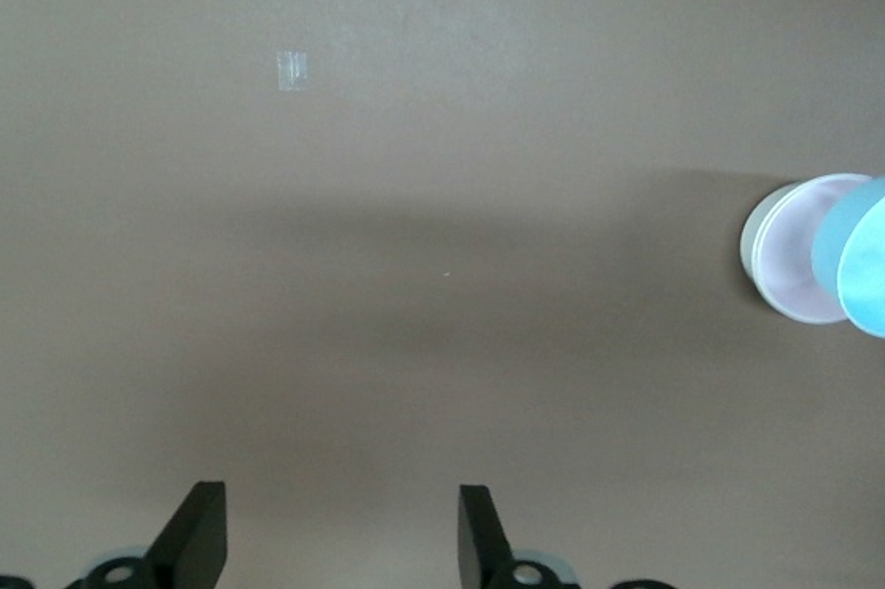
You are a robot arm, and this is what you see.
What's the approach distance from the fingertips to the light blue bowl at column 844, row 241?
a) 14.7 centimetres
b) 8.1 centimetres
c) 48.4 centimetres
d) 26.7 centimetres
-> d
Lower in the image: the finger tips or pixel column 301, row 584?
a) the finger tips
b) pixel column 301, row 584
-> b
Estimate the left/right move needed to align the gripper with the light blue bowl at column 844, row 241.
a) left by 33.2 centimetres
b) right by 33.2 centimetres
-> b
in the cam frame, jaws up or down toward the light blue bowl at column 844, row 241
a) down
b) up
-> b
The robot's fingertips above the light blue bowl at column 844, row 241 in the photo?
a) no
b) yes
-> a
